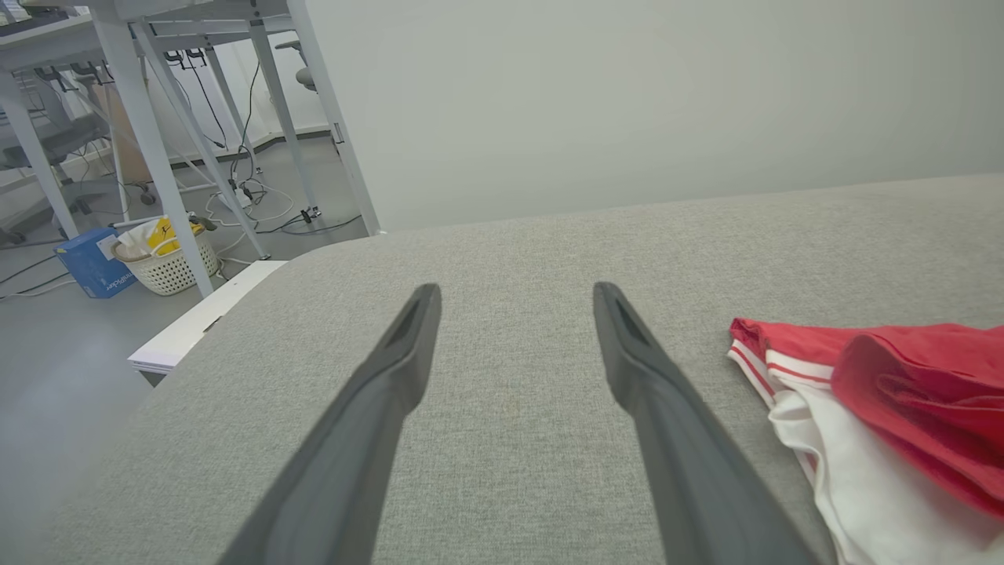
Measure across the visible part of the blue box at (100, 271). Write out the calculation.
Real size ≈ 23.2 cm
Edges: (82, 234), (113, 296)
Apparent size = √((113 - 82)² + (296 - 234)²) = 69 px
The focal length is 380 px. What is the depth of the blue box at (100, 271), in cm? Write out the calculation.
Depth = focal length · real size / apparent size = 380 · 23.2 / 69 = 127.8 cm
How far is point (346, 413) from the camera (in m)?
0.065
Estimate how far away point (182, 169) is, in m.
2.526
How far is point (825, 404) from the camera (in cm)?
17.9
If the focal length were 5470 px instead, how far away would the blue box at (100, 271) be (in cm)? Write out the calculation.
Depth = focal length · real size / apparent size = 5470 · 23.2 / 69 = 1839.2 cm
